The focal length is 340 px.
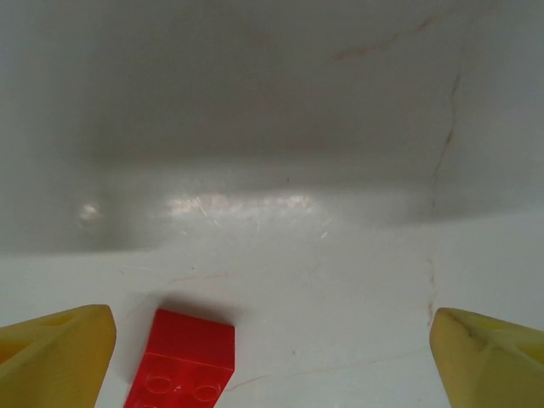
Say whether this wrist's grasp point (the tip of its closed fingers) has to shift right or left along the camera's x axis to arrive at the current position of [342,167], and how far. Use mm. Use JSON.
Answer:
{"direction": "right", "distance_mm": 21}

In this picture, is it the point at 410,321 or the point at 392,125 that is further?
the point at 410,321

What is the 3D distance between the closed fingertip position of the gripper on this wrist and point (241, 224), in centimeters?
3.3

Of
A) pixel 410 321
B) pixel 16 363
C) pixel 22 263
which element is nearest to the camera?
pixel 16 363

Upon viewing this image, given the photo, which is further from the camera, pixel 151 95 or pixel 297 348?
pixel 297 348

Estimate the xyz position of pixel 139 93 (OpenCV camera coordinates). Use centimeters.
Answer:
(-3.5, -2.9, 8.8)

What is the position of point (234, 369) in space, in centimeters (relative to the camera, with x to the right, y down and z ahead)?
(-1.3, 5.8, 11.6)

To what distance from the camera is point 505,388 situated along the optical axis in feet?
0.219

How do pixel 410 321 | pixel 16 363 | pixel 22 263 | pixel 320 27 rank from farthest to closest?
1. pixel 410 321
2. pixel 22 263
3. pixel 320 27
4. pixel 16 363

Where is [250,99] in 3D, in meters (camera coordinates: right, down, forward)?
(-0.006, -0.029, 0.091)

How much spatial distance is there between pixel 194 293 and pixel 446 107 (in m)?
0.103

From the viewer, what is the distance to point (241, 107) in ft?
0.302

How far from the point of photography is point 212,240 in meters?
0.112

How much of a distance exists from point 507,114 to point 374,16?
52 millimetres

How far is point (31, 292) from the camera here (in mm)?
114

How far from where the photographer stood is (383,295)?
13.1 centimetres

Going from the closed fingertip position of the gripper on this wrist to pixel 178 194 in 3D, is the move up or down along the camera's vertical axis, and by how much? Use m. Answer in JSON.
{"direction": "up", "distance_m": 0.037}

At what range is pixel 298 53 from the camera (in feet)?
0.286

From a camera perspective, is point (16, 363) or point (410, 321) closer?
point (16, 363)

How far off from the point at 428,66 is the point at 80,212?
0.111 meters

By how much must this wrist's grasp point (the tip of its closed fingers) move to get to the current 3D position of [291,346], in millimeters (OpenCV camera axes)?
(8, 26, 46)

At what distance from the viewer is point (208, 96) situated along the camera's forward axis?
9.0 cm

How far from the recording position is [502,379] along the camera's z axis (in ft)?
0.222

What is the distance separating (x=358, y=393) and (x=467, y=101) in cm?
13.9

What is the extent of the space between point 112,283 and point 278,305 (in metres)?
0.060

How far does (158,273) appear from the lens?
11.6 cm

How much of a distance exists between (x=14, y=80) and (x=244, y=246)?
0.079m
